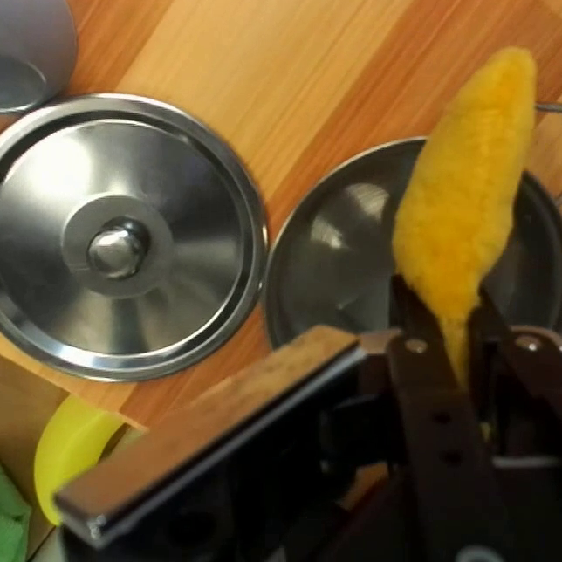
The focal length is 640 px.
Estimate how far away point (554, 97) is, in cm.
21.8
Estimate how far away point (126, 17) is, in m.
0.20
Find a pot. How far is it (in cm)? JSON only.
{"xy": [335, 257], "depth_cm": 22.3}
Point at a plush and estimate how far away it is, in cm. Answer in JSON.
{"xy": [466, 188], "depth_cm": 14.5}
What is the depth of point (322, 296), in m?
0.23
